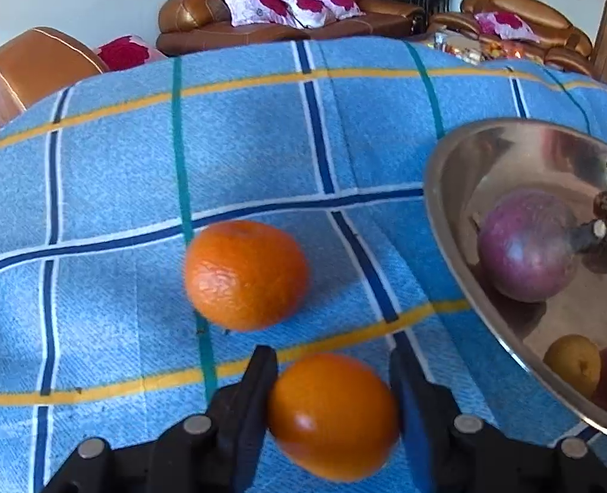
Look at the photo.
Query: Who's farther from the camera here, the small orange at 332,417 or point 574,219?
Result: Looks like point 574,219.
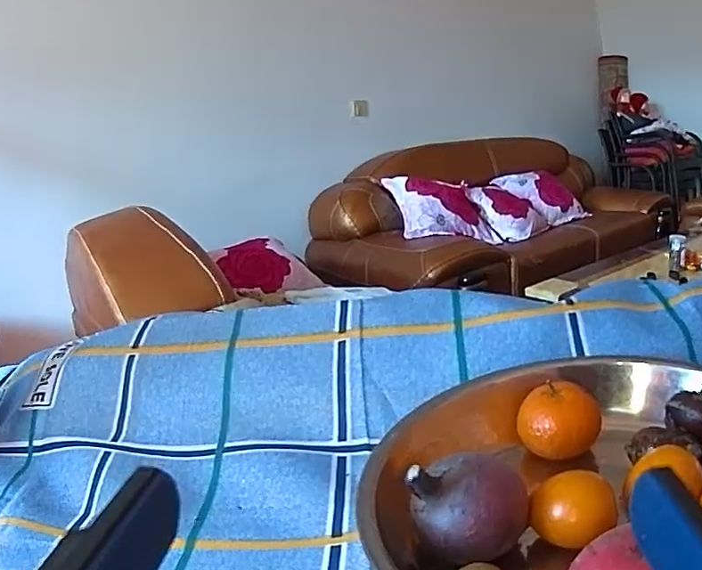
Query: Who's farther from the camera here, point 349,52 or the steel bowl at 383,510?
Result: Looks like point 349,52.
